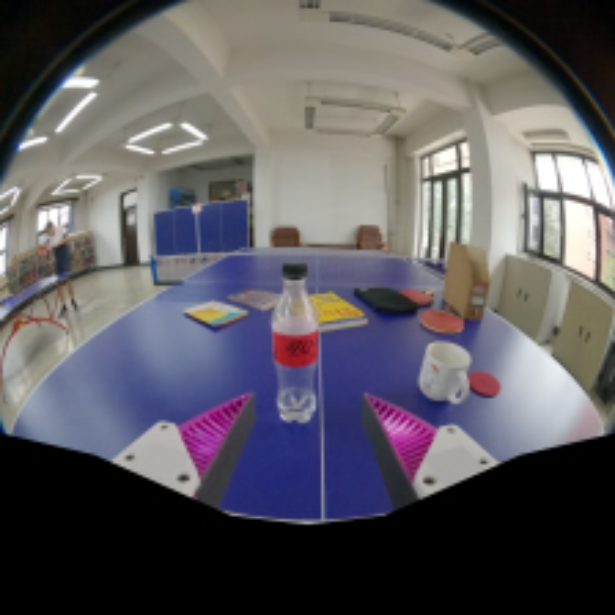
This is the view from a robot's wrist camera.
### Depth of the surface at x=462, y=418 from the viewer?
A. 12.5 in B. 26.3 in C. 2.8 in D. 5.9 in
A

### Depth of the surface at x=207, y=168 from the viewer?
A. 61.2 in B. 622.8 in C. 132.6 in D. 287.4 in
D

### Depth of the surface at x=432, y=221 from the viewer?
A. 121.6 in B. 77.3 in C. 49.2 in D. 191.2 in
D

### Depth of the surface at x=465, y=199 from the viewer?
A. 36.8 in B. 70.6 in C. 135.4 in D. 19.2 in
C

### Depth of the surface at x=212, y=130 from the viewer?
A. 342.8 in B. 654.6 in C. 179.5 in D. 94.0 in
C

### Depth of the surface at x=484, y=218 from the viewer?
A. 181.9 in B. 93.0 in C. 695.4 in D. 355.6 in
B

